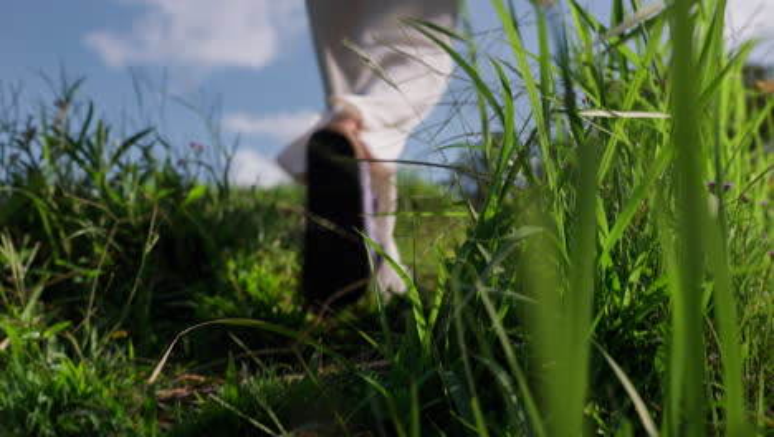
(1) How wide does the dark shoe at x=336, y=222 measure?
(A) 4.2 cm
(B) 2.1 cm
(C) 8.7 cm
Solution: (C)
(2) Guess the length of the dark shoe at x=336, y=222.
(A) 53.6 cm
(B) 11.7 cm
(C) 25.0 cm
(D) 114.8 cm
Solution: (C)
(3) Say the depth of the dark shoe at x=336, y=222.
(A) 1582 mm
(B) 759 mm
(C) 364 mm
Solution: (A)
